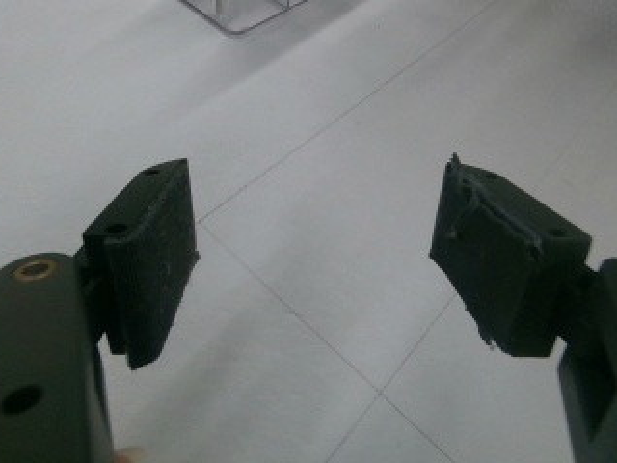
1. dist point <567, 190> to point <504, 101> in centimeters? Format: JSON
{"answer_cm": 6.1}
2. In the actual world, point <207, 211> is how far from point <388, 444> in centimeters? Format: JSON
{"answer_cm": 10.7}
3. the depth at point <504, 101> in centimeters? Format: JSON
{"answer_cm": 23.4}
